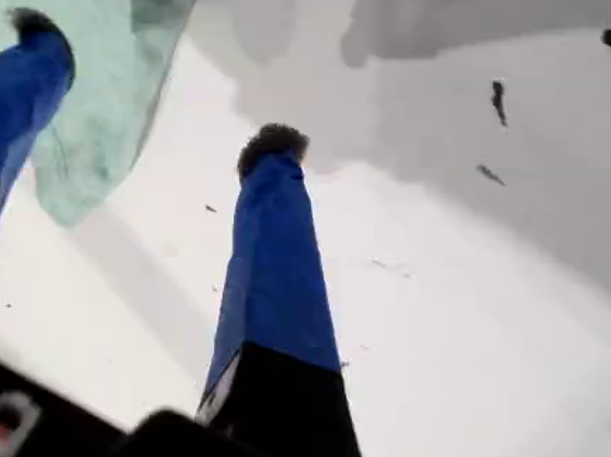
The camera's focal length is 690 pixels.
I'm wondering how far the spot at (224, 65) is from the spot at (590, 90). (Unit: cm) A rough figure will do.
9
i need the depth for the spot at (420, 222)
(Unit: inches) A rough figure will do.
7
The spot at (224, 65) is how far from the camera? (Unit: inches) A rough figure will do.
7
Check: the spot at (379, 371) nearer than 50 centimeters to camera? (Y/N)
Y.
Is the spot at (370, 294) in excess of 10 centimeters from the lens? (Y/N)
Y.
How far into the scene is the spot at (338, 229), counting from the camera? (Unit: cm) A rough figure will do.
19
